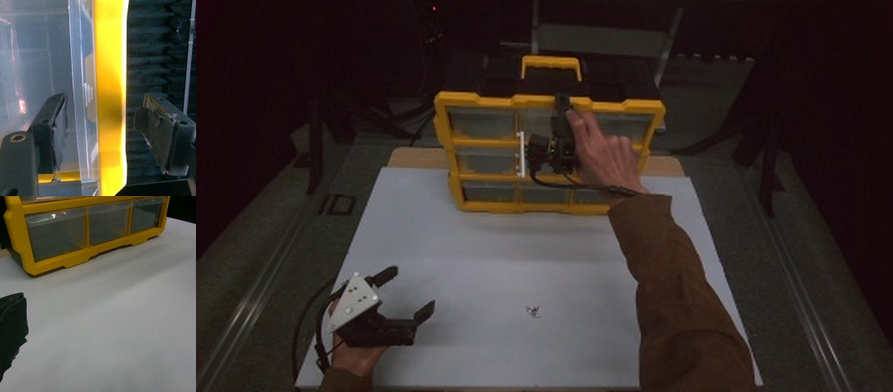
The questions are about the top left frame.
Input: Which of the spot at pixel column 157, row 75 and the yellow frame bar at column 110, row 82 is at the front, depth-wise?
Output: yellow frame bar at column 110, row 82
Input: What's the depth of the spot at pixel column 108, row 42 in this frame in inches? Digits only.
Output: 3.7
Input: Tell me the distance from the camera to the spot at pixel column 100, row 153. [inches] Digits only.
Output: 4.3
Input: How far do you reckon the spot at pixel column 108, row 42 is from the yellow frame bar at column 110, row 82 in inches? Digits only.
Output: 0.8
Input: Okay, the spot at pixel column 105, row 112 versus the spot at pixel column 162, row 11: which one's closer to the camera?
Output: spot at pixel column 105, row 112
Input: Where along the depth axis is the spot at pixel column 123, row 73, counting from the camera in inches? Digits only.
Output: 4.0
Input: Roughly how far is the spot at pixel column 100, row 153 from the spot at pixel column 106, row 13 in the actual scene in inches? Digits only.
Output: 3.1
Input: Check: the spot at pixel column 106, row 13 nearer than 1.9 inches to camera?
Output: No.
